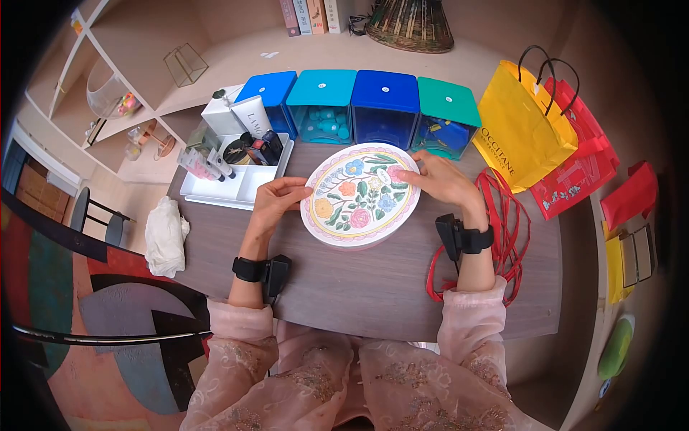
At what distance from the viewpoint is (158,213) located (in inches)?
15.78

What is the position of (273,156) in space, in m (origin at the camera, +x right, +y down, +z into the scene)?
(-0.125, -0.136, 0.416)

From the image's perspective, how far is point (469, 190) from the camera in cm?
24.0

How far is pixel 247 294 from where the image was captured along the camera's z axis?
0.326 meters

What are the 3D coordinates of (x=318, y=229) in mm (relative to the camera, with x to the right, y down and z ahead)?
(-25, 7, 332)

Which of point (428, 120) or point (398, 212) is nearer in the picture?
point (398, 212)

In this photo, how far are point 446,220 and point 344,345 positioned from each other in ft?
0.919

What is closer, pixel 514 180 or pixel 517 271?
pixel 517 271

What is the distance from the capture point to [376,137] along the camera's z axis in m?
0.437

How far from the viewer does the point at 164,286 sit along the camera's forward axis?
2.264ft

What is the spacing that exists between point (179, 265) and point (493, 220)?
66.2cm

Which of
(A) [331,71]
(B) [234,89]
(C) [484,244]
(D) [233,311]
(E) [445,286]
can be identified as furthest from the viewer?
(B) [234,89]

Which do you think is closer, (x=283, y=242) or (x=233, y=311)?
(x=233, y=311)

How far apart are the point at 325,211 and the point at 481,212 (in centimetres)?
22.6

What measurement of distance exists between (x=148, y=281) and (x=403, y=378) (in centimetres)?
95.1

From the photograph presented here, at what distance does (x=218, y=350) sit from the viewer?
0.266 metres

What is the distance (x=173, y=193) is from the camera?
47.7 cm

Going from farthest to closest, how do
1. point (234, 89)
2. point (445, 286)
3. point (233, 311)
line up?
point (234, 89), point (445, 286), point (233, 311)

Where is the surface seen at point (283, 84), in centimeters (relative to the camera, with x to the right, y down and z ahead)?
(-10.9, -28.9, 38.2)

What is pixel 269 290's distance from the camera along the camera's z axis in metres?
0.348

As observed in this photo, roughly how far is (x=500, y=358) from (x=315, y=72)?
1.937 feet

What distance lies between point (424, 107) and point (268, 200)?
0.309 meters

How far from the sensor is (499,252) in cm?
33.7
